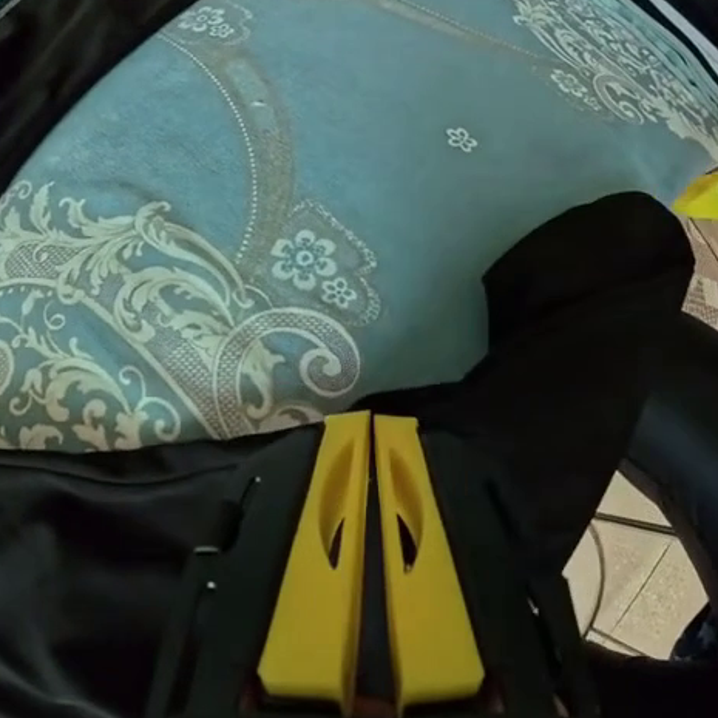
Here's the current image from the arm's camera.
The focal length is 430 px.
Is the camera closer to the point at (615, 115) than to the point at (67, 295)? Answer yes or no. No
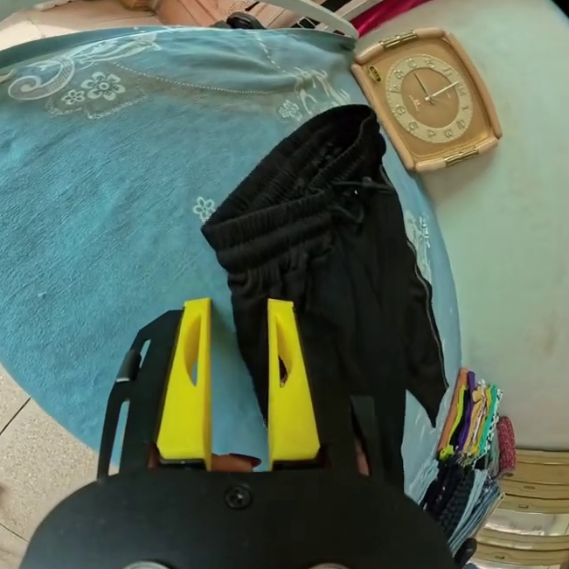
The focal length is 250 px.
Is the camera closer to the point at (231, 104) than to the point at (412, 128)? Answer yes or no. Yes
